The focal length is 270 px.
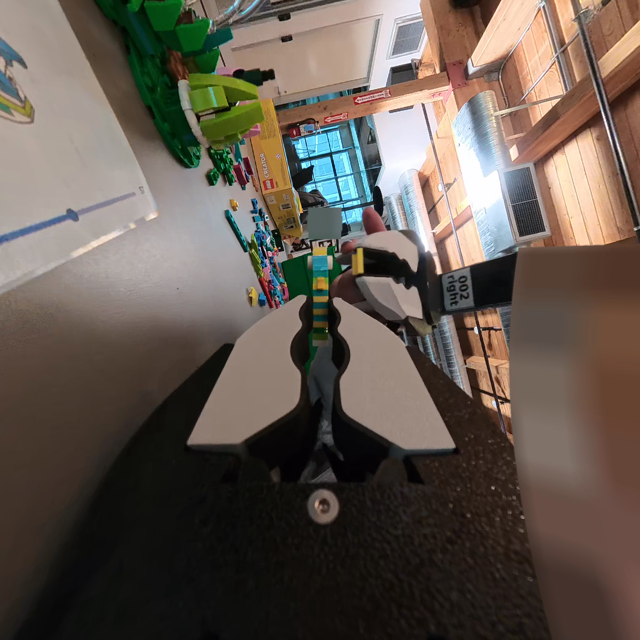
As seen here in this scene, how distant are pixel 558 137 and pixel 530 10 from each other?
4.128 feet

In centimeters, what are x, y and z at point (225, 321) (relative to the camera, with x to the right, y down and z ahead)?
(-6.0, 0.1, 17.1)

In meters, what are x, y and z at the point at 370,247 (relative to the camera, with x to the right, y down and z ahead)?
(0.033, -0.047, 0.175)

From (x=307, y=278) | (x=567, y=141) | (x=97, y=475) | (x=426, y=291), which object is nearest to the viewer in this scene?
(x=97, y=475)

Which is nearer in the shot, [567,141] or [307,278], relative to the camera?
[307,278]

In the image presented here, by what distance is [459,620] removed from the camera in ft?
0.124

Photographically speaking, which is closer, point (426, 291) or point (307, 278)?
point (426, 291)

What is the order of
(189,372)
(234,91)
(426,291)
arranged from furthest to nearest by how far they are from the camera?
(426,291) > (234,91) > (189,372)

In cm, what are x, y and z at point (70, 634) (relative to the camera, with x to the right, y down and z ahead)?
(-3.4, 4.3, 3.7)

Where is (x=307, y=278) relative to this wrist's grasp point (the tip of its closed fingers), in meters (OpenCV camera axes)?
(-0.028, -0.083, 0.453)

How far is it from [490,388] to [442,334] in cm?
125.9

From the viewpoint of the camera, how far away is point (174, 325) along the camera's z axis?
4.37 inches

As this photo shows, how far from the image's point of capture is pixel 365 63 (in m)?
4.149

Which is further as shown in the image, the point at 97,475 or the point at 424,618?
the point at 97,475

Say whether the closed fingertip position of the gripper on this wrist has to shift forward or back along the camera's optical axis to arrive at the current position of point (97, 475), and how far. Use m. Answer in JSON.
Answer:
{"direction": "back", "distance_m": 0.080}

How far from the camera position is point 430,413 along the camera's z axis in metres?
0.071

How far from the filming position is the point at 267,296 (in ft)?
1.079

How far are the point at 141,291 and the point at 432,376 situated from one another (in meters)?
0.102

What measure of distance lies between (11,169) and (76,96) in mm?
45

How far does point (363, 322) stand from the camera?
106mm

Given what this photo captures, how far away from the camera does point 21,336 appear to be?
5.4 centimetres

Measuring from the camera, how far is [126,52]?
121 mm

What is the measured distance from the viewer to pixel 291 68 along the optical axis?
4001 mm

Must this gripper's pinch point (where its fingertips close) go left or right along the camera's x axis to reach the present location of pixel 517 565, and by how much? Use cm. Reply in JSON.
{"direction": "right", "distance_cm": 3.1}

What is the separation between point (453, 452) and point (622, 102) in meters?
3.578

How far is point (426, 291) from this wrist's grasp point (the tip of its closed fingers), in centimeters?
13.9

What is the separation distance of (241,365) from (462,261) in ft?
15.956
